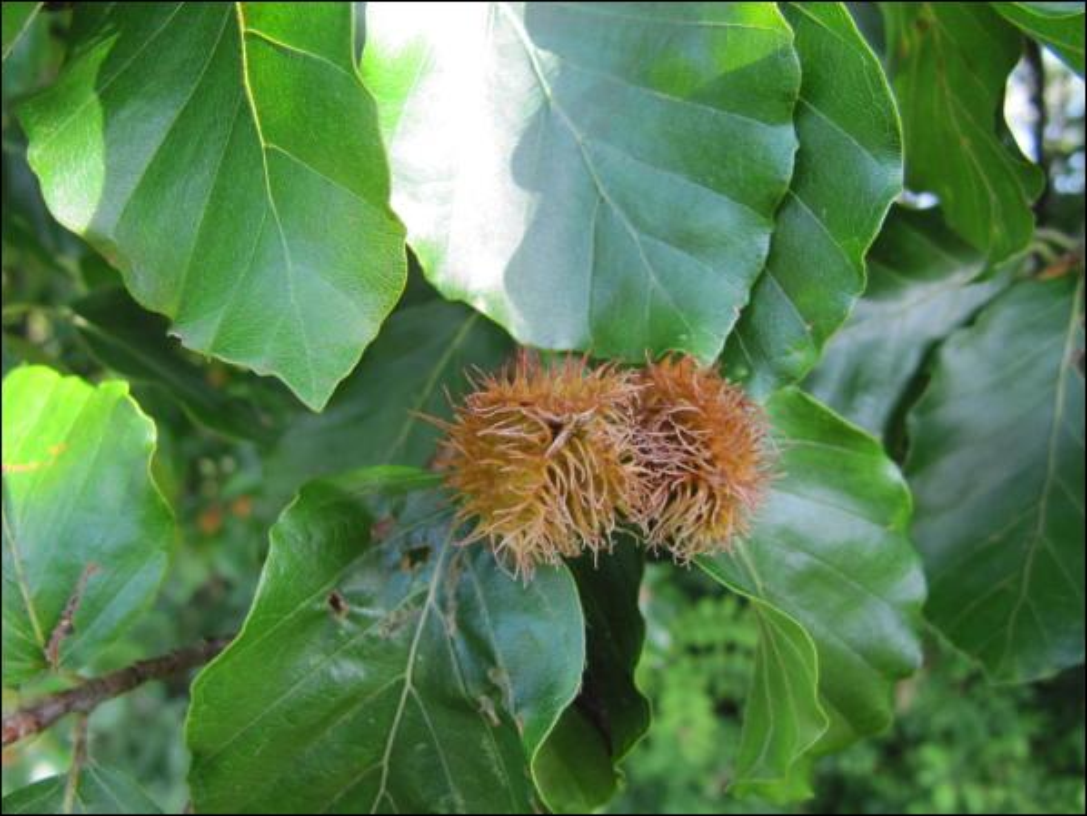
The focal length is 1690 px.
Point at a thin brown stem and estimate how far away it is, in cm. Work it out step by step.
Pixel: (75, 762)
Endpoints: (68, 811), (84, 715)
Apparent size = √((84 − 68)² + (811 − 715)²) = 97 px
Physical size ≈ 1.5 cm
Depth = focal length × physical size ÷ apparent size = 1690 × 1.5 ÷ 97 = 26.1 cm
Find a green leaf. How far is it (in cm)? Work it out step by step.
Pixel: (384, 664)
Endpoints: (191, 744), (573, 584)
Apparent size = √((573 − 191)² + (744 − 584)²) = 414 px
Physical size ≈ 5.9 cm
Depth = focal length × physical size ÷ apparent size = 1690 × 5.9 ÷ 414 = 24.1 cm
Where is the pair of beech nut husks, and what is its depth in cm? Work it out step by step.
Pixel: (604, 460)
Endpoints: (440, 460), (764, 457)
Apparent size = √((764 − 440)² + (460 − 457)²) = 324 px
Physical size ≈ 4.3 cm
Depth = focal length × physical size ÷ apparent size = 1690 × 4.3 ÷ 324 = 22.4 cm
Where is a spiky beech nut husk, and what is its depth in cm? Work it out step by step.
Pixel: (544, 458)
Endpoints: (504, 560), (584, 360)
Apparent size = √((584 − 504)² + (560 − 360)²) = 215 px
Physical size ≈ 2.9 cm
Depth = focal length × physical size ÷ apparent size = 1690 × 2.9 ÷ 215 = 22.8 cm
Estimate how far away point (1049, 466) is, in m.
0.306
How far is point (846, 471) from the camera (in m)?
0.256
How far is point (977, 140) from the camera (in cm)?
26.6
